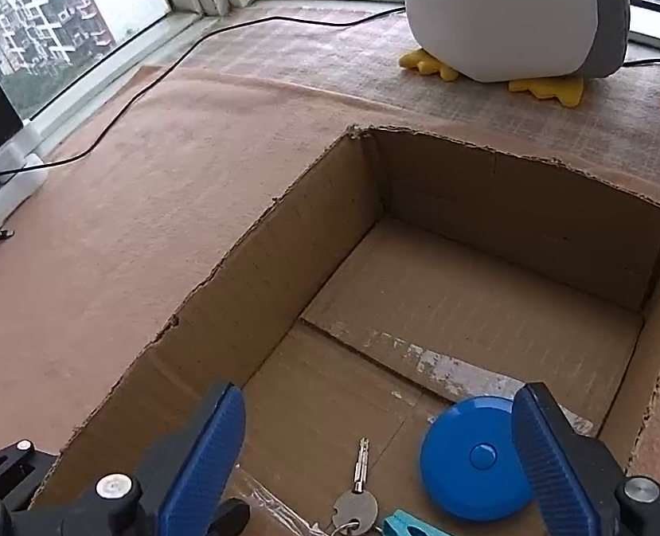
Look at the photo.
- Would you say the surface at column 251, row 122 sits under 600 mm away from the camera? Return a boolean.
- True
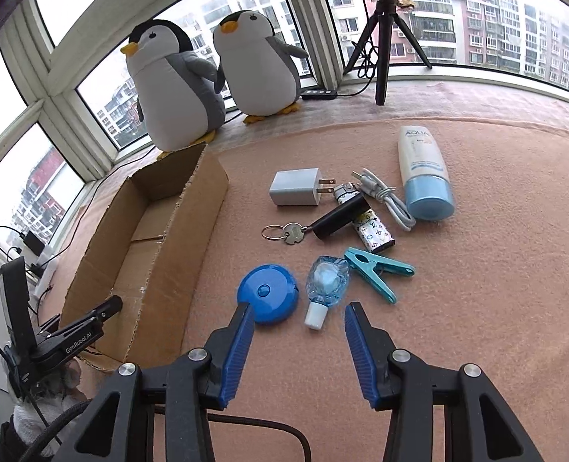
- Would you say the surface at column 348, row 265 sits under 110 mm away from the camera? Return a boolean.
- False
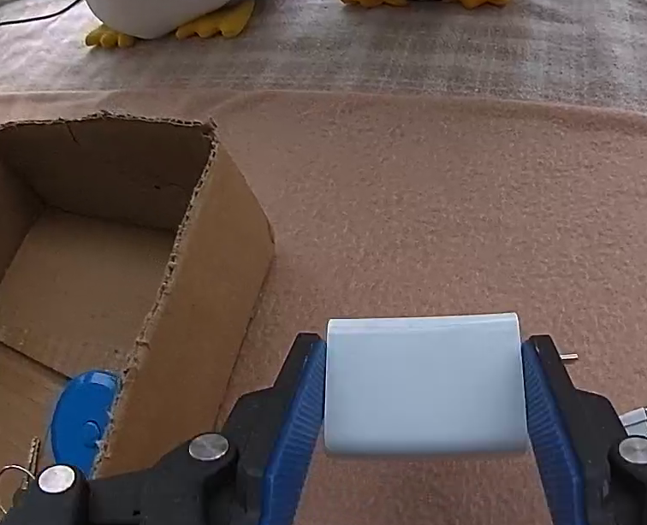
- Would you say the surface at column 181, row 215 sits under 100 mm away from the camera? Return a boolean.
- False
